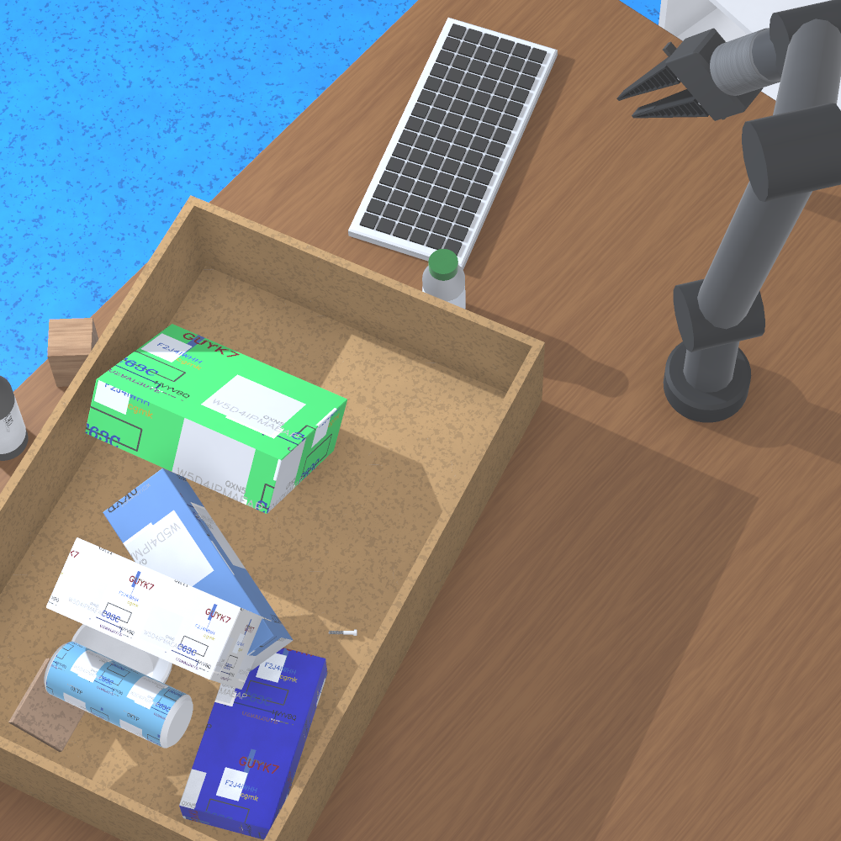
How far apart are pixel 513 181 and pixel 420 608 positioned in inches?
20.91

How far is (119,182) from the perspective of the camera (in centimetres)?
376.5

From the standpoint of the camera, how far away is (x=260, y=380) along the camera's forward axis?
8.032 feet

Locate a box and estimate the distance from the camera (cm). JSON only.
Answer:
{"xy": [254, 745], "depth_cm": 230.3}

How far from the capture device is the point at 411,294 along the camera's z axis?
8.007 ft

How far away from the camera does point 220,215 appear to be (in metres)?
2.49

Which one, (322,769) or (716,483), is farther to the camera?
(716,483)

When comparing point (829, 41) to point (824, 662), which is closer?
point (829, 41)

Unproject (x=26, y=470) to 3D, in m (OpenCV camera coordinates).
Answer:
(-0.380, 0.048, 2.358)

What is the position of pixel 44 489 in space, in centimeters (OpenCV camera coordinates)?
(-37.3, 6.9, 242.4)

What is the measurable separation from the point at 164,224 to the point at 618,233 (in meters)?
1.27

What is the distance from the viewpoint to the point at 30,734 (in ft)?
7.53

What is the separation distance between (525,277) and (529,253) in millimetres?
30

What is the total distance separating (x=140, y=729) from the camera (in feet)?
7.31

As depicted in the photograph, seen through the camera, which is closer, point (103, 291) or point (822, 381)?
point (822, 381)

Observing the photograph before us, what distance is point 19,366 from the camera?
11.865 ft

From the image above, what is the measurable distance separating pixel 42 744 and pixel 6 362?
4.445 feet

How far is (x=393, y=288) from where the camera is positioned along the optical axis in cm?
244.5
